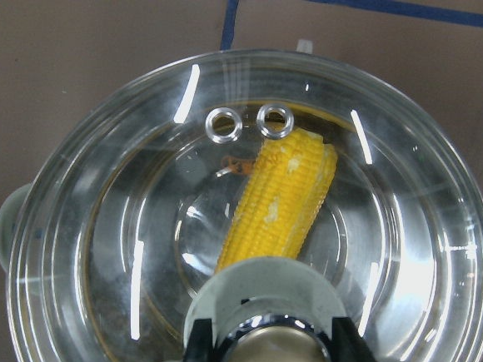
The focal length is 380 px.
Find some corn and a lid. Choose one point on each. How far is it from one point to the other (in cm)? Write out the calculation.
Corn: pixel (294, 170), depth ~ 23.2 cm
Lid: pixel (126, 220), depth ~ 24.8 cm
Gap across the image ~ 11.1 cm
Depth gap = 24.8 - 23.2 = 1.6 cm
Total distance = sqrt(gap across the image**2 + depth gap**2) = sqrt(11.1**2 + 1.6**2) = 11.2 cm
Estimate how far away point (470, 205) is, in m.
0.19
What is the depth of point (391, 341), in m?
0.24
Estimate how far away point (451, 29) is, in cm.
30.5
